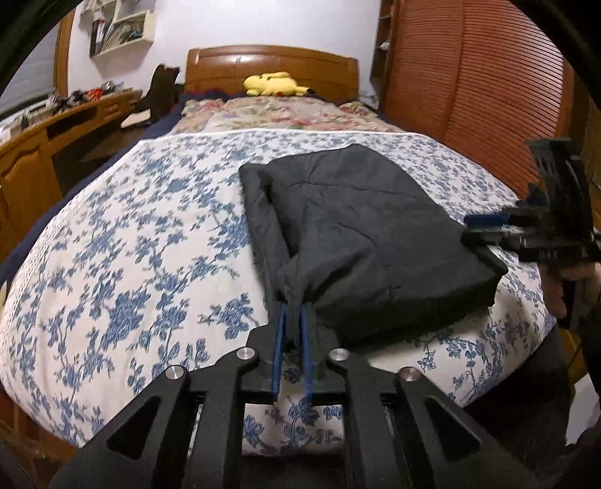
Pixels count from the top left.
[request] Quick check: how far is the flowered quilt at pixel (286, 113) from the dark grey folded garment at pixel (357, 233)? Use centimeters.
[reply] 120.0 centimeters.
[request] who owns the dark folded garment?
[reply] Can't tell from a photo.
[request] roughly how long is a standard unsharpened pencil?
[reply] About 19 cm.
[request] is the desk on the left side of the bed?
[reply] Yes, it's along the left side.
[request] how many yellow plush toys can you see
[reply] Just one.
